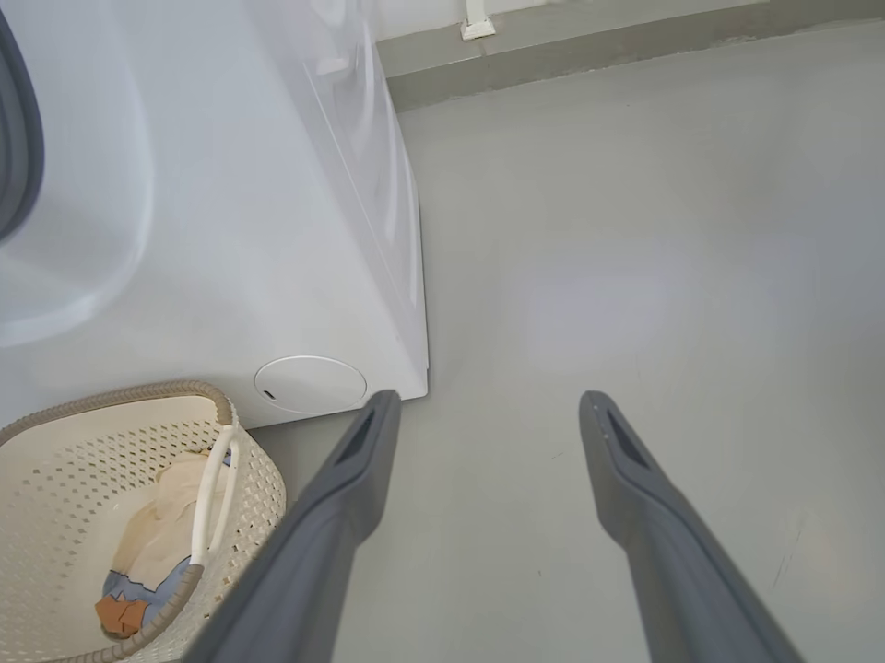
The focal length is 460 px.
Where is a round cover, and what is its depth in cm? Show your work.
Pixel: (310, 384)
Edge pixels: (254, 386), (367, 386)
Span in the image = 367 − 254 = 113 px
Actual span ≈ 10.5 cm
Distance from the camera = focal length × actual span ÷ span in the image = 460 × 10.5 ÷ 113 = 42.7 cm
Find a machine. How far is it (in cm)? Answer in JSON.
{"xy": [208, 231], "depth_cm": 29.7}
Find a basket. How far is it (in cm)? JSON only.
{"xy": [68, 460], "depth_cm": 45.0}
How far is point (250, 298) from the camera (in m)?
0.35
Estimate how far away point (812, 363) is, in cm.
45.4
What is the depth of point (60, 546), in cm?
44.4
